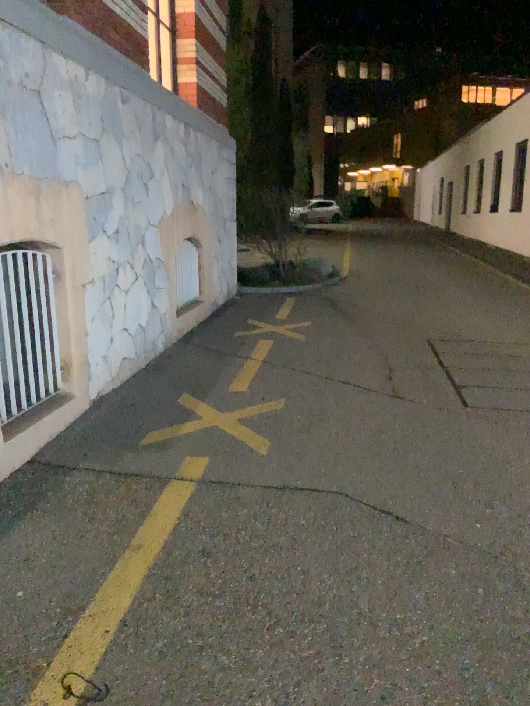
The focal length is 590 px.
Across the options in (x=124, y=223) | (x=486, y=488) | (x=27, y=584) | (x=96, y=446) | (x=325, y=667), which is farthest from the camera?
(x=124, y=223)

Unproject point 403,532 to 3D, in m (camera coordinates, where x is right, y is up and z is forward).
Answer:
(0.64, -0.86, 2.70)

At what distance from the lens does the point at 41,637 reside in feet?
6.59

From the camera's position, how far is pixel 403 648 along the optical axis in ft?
6.57

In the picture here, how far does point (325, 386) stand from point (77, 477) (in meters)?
2.18

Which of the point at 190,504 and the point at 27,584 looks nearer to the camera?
the point at 27,584

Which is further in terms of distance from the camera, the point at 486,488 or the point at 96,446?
the point at 96,446

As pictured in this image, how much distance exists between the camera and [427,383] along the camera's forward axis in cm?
479

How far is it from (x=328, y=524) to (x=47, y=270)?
2.24 metres

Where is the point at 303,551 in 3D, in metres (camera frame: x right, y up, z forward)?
(0.17, -0.89, 2.54)

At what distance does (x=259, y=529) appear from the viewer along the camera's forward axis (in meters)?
2.70

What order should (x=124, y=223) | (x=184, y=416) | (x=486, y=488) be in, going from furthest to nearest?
(x=124, y=223) > (x=184, y=416) > (x=486, y=488)

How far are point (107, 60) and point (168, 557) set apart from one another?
3.62 metres

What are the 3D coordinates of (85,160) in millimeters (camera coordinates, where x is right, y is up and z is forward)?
(-1204, 1252, 3953)

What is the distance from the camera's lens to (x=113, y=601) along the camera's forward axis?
7.21 ft

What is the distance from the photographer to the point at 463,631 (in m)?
2.09

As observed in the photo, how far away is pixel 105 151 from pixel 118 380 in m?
1.74

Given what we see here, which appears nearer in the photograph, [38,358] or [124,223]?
[38,358]

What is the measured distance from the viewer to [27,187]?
325 cm

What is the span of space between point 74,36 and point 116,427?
8.37ft

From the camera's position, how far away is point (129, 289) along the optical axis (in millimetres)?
4793

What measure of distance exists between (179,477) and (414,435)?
5.04ft

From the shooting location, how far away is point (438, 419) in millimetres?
4031
